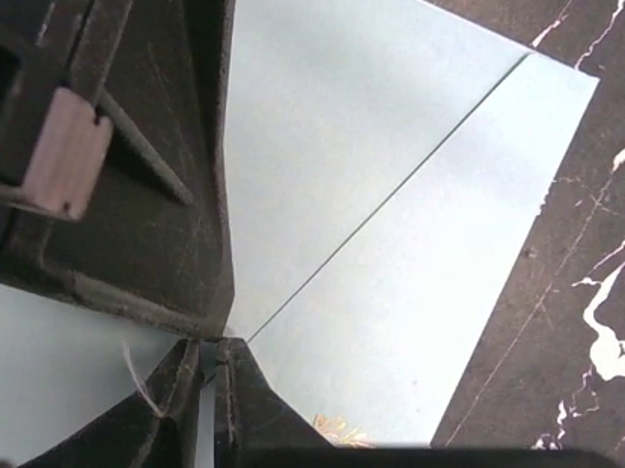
The camera sees the point at (307, 285) at a depth of six inches.
The camera is separated from the point at (435, 370) by six inches.
The camera is separated from the point at (160, 149) by four inches.
